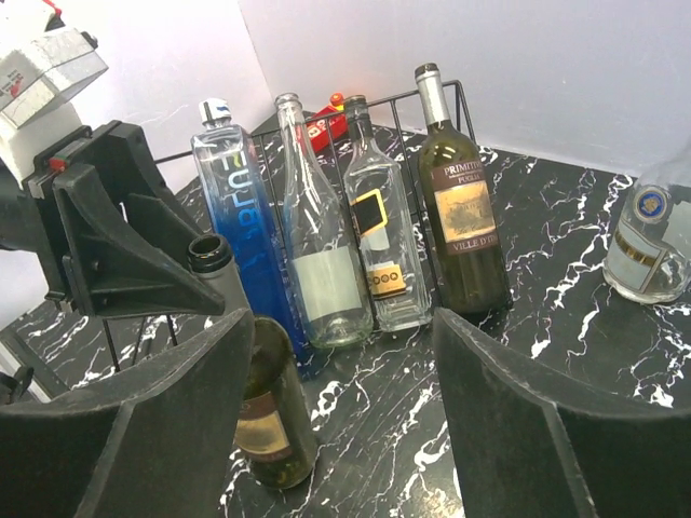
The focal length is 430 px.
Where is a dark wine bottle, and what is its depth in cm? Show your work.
Pixel: (451, 172)
Endpoints: (432, 63), (480, 319)
Size in the image = √((480 − 432)² + (319 − 63)²) = 260 px
Physical size ≈ 31.1 cm
Depth = focal length × physical size / size in the image = 430 × 31.1 / 260 = 51.4 cm
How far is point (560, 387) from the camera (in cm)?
8.0
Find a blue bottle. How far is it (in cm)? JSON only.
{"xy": [224, 151], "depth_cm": 47.2}
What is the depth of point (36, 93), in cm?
19.1
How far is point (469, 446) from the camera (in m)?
0.107
